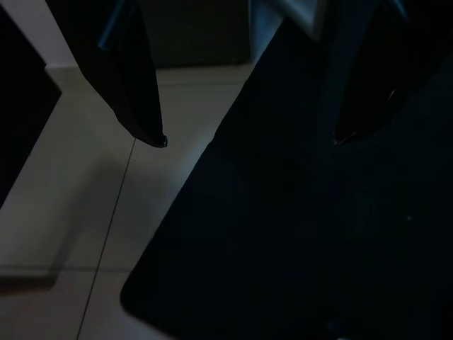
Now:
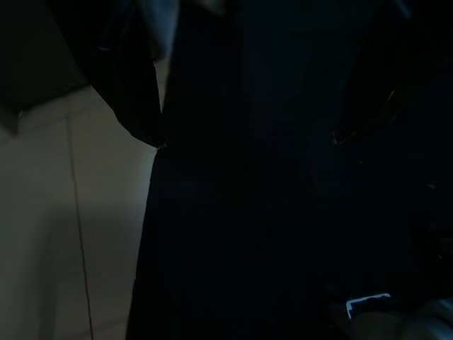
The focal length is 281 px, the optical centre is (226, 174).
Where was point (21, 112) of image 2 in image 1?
hidden
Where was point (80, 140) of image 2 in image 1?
hidden
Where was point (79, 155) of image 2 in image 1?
hidden
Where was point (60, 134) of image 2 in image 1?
hidden
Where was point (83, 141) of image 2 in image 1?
hidden
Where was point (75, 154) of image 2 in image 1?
hidden
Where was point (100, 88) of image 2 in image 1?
on the gripper
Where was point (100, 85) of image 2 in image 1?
on the gripper
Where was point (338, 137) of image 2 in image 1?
on the gripper
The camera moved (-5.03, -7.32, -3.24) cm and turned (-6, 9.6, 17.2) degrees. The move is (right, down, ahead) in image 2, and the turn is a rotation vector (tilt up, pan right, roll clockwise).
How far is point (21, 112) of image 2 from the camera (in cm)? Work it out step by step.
Same point in image 1: hidden, so can't triangulate
Depth ≈ 88.7 cm
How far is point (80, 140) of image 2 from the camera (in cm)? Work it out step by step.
Same point in image 1: hidden, so can't triangulate
Depth ≈ 85.8 cm
